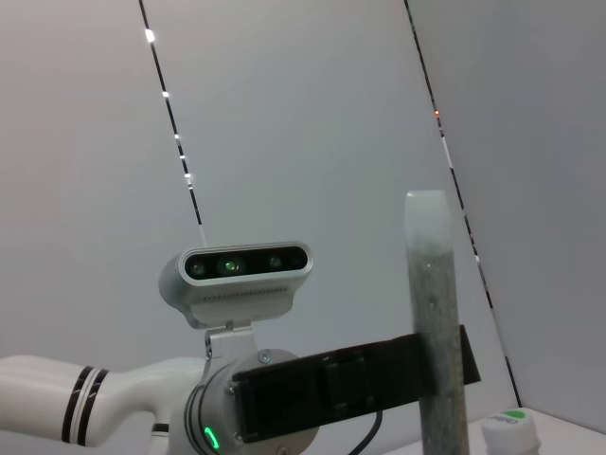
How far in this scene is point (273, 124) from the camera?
0.863 meters

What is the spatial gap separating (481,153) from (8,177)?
0.655m

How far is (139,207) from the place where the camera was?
0.809 meters

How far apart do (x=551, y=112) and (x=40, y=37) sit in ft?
2.231

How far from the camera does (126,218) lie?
804mm

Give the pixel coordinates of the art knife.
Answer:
(436, 332)

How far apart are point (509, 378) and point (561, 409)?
0.112 m

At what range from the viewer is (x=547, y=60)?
2.156ft

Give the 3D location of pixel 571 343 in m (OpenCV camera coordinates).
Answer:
(0.335, 0.146, 0.741)

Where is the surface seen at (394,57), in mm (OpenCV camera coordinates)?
(134, -271, 908)

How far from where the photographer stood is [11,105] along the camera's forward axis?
2.582 ft

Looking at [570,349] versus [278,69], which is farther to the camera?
[278,69]

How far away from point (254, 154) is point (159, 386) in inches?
17.44

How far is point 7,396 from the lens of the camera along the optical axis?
46.2 centimetres

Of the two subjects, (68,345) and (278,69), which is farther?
(278,69)

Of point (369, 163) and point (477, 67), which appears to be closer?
point (477, 67)

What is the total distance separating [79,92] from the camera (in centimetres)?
80.7

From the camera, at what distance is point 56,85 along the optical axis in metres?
0.802
